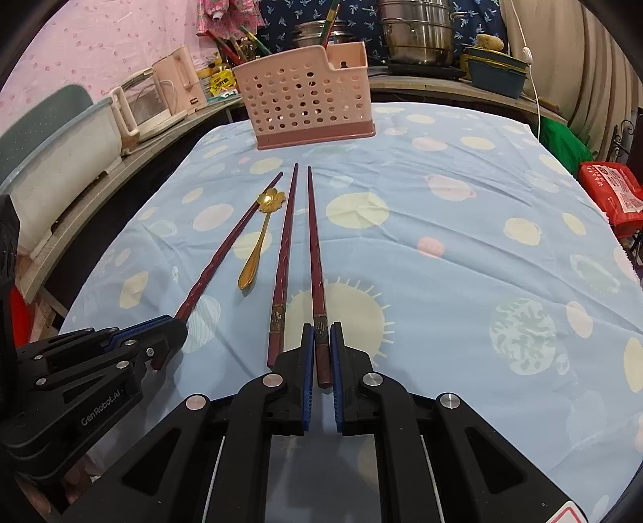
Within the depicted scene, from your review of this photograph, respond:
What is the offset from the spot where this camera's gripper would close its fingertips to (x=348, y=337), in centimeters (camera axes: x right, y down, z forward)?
(1.3, 0.1, 0.5)

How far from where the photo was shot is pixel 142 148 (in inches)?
16.70

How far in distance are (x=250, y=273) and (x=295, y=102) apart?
262 mm

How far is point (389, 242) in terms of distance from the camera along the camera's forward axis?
17.5cm

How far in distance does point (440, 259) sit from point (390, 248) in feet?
0.118

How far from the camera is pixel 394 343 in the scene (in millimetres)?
127

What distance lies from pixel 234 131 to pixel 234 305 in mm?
482

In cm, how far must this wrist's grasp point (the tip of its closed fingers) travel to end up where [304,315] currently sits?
2.5

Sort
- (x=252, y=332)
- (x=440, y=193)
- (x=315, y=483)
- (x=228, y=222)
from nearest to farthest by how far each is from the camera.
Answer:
(x=315, y=483)
(x=252, y=332)
(x=440, y=193)
(x=228, y=222)

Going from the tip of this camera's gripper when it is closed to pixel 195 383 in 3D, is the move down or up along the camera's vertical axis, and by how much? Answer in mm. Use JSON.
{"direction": "down", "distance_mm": 33}

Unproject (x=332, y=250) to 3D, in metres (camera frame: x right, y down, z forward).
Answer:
(0.006, -0.015, 0.180)

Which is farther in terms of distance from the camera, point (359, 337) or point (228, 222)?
point (228, 222)

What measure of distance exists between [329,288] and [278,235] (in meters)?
0.072

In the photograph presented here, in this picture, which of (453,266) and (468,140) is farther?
(468,140)

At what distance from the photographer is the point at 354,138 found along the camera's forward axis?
31.4 cm

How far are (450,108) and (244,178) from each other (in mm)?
455

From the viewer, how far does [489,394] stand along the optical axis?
0.096 m

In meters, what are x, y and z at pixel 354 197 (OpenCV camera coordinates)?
(0.028, -0.065, 0.217)

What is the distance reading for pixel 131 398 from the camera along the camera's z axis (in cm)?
8.3

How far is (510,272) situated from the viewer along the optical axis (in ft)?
0.450

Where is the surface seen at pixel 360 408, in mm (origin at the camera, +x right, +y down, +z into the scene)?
(11, 41, 66)

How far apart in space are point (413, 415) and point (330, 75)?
35.4 centimetres

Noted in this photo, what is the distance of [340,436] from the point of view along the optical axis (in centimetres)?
10.0

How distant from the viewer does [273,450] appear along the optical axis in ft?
0.324

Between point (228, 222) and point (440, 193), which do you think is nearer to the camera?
point (440, 193)

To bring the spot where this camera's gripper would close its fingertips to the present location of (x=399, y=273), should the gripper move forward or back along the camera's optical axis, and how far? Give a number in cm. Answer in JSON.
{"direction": "forward", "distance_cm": 2.7}

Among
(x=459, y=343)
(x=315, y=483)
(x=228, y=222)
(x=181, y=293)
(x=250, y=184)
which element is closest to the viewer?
(x=315, y=483)
